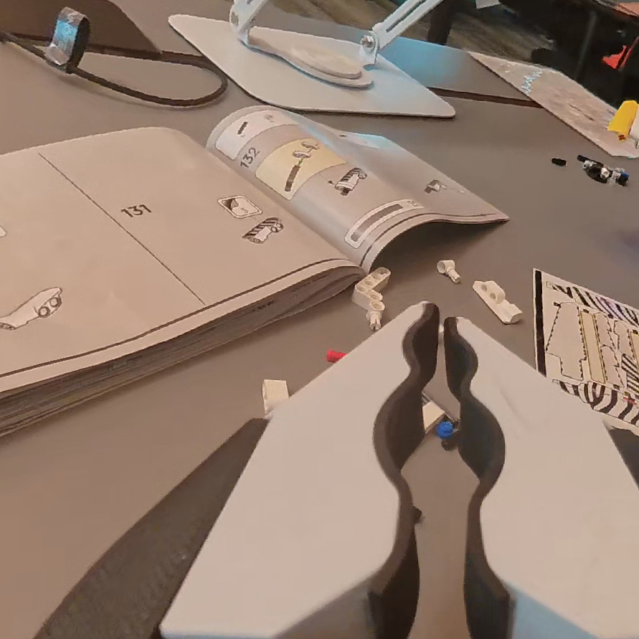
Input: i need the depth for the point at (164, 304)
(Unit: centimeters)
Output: I'd say 24.2 centimeters.
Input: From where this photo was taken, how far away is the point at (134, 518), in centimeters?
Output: Maybe 18.5 centimeters.
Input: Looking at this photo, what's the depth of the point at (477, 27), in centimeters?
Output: 472.5 centimeters or so.
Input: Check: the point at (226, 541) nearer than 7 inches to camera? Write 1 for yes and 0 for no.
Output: 1
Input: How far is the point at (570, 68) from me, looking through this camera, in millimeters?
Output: Around 2408 millimeters.
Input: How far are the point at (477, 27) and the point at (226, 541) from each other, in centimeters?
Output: Approximately 538.9 centimeters.
